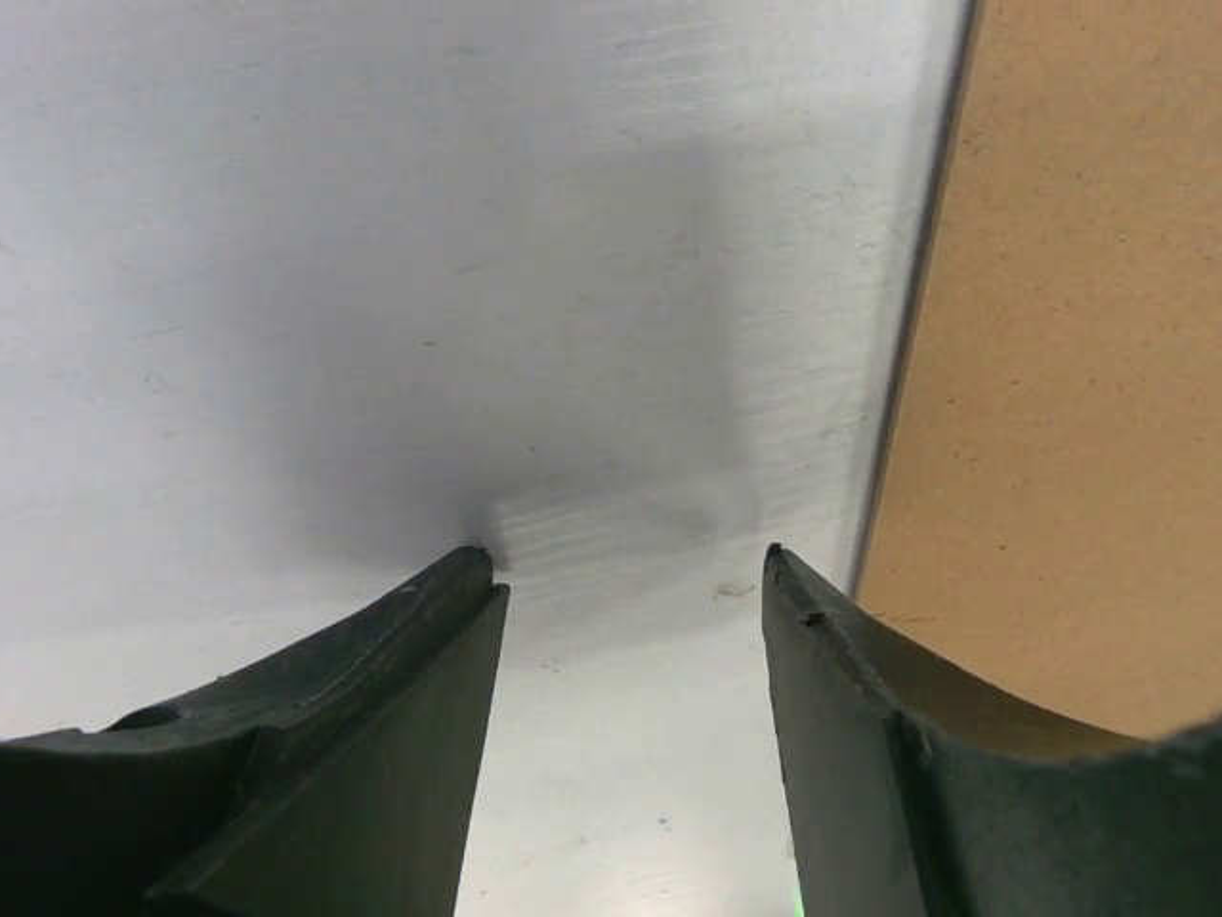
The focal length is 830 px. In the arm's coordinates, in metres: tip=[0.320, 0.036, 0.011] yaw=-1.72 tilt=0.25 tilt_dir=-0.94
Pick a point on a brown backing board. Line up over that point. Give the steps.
Brown backing board: pixel (1171, 530)
Spot straight below the gripper: (623, 557)
Offset right in the picture ≈ 0.117 m
Offset up in the picture ≈ -0.014 m, ignoring height (the point only appears above the landing spot because of the viewpoint)
Picture right, in the arm's axes = (cos(yaw), sin(yaw)) = (cos(-1.72), sin(-1.72)) = (-0.149, -0.989)
Picture up, in the arm's axes = (-sin(yaw), cos(yaw)) = (0.989, -0.149)
Move = offset right · picture right + offset up · picture up = 0.117 · (-0.149, -0.989) + (-0.014) · (0.989, -0.149) = (-0.031, -0.114) m
Target = tip + move = (0.320, 0.036) + (-0.031, -0.114) = (0.289, -0.078) m
Distance to move = √((-0.031)² + (-0.114)²) = 0.118 m
Lined up before the move (within 0.02 m)? 0.118 ≥ 0.02, so no
